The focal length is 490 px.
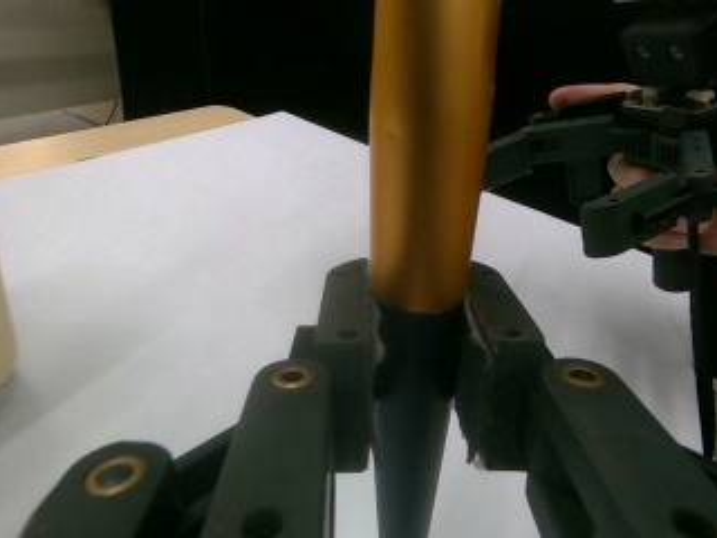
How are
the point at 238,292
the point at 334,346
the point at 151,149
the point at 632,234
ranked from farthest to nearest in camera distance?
the point at 151,149 > the point at 238,292 > the point at 632,234 > the point at 334,346

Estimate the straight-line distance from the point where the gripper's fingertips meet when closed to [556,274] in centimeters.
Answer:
34.4

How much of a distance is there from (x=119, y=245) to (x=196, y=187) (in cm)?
10.8

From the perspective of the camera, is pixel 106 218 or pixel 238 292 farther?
pixel 106 218

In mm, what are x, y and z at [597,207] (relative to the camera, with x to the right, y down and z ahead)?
(88, -23, 178)

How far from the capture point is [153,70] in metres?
1.281

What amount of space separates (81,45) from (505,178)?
1657 millimetres

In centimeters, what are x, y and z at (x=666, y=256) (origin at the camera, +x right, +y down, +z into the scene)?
(17.7, -0.7, 27.6)

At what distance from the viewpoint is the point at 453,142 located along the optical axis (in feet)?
0.213

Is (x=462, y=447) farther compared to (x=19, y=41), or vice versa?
(x=19, y=41)

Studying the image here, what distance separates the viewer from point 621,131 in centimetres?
24.4

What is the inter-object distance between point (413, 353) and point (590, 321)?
336 mm

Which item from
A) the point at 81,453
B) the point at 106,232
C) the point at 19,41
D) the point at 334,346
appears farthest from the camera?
the point at 19,41

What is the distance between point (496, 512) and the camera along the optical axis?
221mm

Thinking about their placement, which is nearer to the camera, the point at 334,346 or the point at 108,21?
the point at 334,346

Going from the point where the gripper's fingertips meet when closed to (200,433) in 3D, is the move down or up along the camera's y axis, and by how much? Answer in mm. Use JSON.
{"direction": "down", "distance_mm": 68}

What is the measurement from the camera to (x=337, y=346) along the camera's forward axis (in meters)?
0.068

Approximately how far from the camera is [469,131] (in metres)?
0.065

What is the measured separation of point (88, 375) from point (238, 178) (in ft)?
0.823

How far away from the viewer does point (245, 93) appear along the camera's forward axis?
53.56 inches

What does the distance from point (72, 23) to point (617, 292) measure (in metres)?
1.650

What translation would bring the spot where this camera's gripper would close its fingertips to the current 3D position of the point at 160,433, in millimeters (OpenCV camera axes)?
(-100, 66, 105)

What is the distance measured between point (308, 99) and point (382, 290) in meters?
1.244

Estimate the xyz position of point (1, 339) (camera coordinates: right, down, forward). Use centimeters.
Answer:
(-15.0, 3.0, 20.4)

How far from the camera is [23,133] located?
4.786 ft

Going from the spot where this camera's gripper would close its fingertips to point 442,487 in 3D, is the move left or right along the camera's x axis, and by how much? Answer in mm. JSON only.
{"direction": "right", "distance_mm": 28}

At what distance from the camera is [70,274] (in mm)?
292
